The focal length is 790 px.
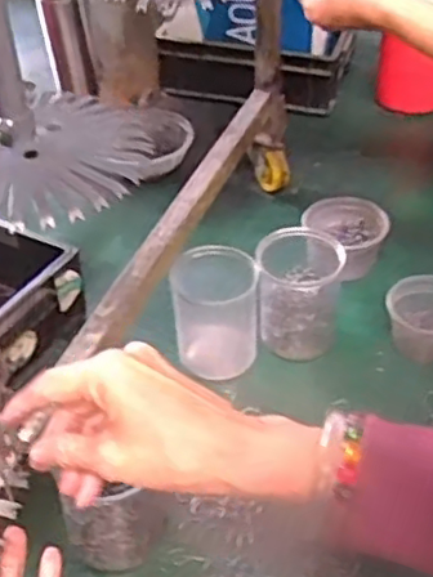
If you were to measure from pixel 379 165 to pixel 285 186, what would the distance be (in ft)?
0.514

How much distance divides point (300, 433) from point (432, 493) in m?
0.070

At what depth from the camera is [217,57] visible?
145.6 centimetres

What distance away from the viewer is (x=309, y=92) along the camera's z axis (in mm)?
1468

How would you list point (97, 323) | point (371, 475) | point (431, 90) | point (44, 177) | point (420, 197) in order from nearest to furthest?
point (371, 475) → point (44, 177) → point (97, 323) → point (420, 197) → point (431, 90)

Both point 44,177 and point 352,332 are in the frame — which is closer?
point 44,177

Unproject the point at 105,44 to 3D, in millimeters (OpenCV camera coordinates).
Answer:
(-199, -436, 1420)

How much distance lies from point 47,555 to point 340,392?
0.540m

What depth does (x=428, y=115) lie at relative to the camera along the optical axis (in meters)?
1.429

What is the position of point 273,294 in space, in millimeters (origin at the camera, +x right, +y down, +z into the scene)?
(73, 8, 1001)

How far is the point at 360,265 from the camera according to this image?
1.086 meters

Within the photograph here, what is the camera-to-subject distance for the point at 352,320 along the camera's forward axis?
1.054 meters

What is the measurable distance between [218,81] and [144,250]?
0.695 meters

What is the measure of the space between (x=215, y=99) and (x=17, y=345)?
75.4 cm

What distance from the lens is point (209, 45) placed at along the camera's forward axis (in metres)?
1.433

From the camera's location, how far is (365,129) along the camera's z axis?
147.3cm

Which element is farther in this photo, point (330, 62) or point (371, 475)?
point (330, 62)

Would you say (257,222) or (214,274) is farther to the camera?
(257,222)

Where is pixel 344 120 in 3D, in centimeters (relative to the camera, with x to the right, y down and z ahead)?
(24.0, -31.4, 148.1)

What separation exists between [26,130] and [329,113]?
0.950m

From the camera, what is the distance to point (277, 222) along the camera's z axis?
1241 mm

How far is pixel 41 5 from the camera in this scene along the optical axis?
140.2 centimetres

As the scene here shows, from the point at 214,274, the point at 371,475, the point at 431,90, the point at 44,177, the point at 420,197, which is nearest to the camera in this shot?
the point at 371,475
